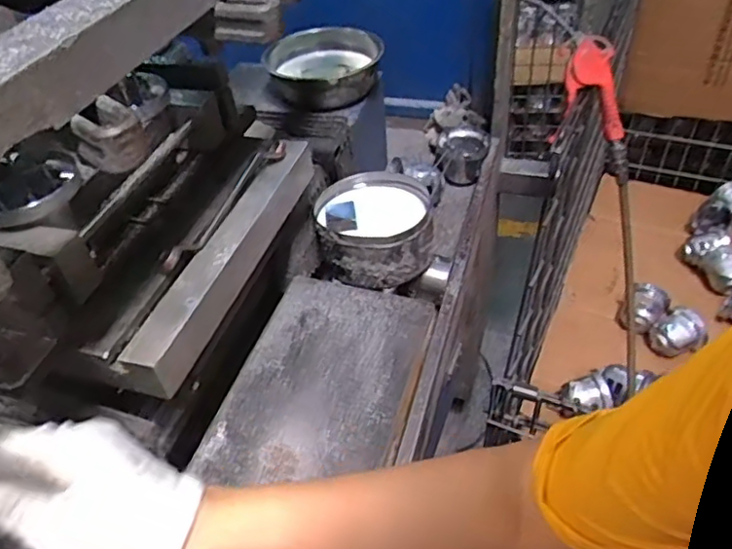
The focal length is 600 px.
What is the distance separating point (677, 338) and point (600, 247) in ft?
1.106

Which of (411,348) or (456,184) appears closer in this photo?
(411,348)

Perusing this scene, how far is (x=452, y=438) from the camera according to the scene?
1356mm

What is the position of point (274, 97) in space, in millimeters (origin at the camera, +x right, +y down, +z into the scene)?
(-146, -281, 959)

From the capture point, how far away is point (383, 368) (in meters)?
0.660

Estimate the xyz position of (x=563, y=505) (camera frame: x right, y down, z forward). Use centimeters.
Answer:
(11.0, 13.0, 33.8)

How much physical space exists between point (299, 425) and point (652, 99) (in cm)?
117.3

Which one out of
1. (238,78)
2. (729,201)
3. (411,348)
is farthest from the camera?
(729,201)

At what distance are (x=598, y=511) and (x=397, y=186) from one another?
570 mm

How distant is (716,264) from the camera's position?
1264mm

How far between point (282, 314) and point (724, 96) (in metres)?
1.121

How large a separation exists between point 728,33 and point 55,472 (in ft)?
4.611

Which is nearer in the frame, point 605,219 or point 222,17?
point 222,17

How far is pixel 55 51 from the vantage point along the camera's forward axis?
0.332 m

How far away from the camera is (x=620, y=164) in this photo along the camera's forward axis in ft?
2.386

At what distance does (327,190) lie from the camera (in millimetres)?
819

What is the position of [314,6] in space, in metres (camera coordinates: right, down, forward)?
(-0.087, -0.455, 1.023)

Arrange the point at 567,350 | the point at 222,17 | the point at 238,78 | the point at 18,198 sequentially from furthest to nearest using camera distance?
the point at 567,350
the point at 238,78
the point at 18,198
the point at 222,17

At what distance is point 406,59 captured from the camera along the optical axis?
110.5cm

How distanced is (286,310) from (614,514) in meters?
0.477

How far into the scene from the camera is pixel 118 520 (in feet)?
0.980

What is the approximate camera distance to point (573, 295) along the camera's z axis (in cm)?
129.3

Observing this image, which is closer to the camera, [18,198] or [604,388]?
[18,198]
